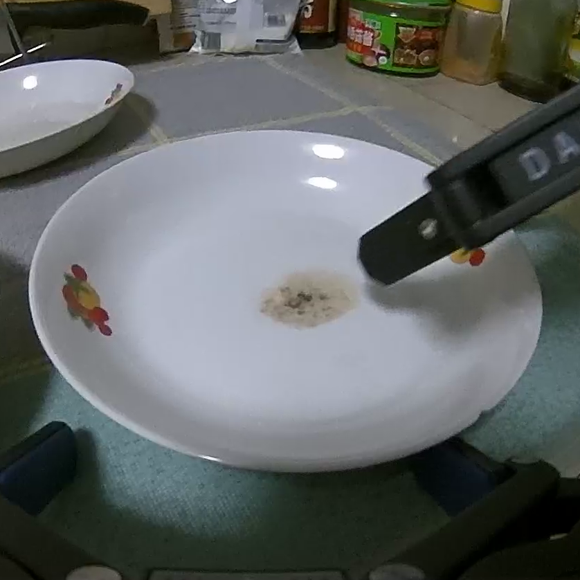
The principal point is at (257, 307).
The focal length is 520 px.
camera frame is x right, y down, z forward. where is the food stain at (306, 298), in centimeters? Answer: (2.3, -0.1, 19.4)
